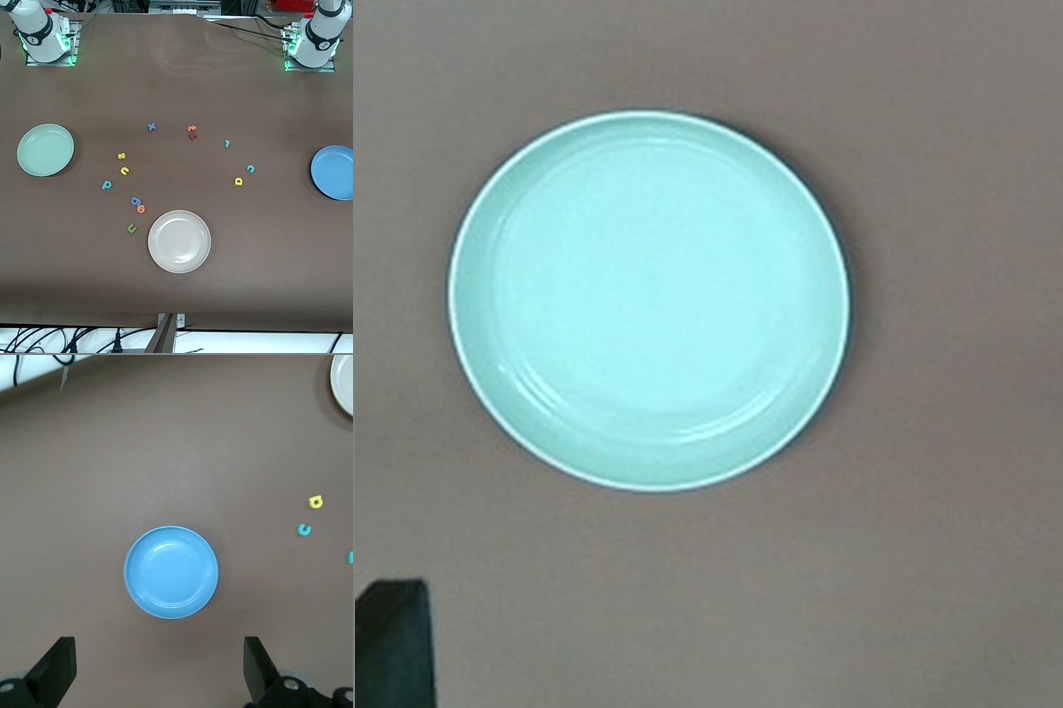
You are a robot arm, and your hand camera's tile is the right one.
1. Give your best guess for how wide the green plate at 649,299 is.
20.0 cm
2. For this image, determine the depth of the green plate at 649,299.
58.4 cm
